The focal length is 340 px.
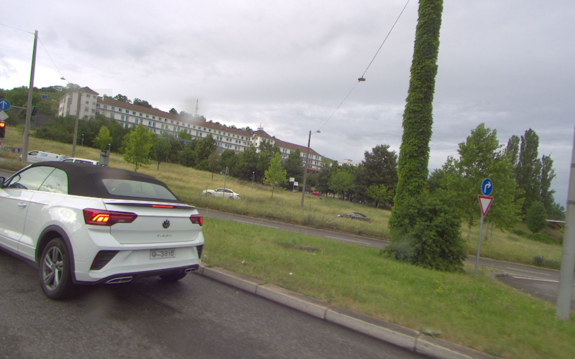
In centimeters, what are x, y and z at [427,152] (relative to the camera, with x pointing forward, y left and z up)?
(1284, -530, 96)

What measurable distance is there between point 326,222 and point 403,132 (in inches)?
541

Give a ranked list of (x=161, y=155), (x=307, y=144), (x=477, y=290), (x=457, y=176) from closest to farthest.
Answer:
1. (x=477, y=290)
2. (x=457, y=176)
3. (x=307, y=144)
4. (x=161, y=155)

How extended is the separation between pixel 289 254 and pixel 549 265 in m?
27.3

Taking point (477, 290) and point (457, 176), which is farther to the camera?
point (457, 176)

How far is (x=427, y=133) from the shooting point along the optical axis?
1274 cm

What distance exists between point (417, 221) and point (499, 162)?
2009 cm

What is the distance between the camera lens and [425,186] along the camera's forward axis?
41.9 feet

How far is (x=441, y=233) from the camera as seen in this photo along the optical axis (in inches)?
471

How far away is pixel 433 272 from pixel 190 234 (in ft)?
26.7

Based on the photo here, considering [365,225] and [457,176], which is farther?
[457,176]

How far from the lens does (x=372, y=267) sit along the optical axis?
8251 mm

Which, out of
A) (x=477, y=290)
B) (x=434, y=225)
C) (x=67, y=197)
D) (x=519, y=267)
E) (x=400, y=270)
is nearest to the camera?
(x=67, y=197)

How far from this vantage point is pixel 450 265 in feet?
37.9

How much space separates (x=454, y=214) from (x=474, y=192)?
1753cm

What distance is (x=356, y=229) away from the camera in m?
26.2

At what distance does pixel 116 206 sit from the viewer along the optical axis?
12.1 feet

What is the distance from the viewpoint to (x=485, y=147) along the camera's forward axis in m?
28.9

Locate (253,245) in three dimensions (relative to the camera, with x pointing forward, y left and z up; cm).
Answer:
(904, 90, -170)

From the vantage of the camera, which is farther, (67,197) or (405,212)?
(405,212)

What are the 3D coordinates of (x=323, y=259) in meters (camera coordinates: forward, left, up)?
(8.75, -0.94, -2.00)

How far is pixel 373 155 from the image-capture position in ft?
260

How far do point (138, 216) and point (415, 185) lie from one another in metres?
10.9
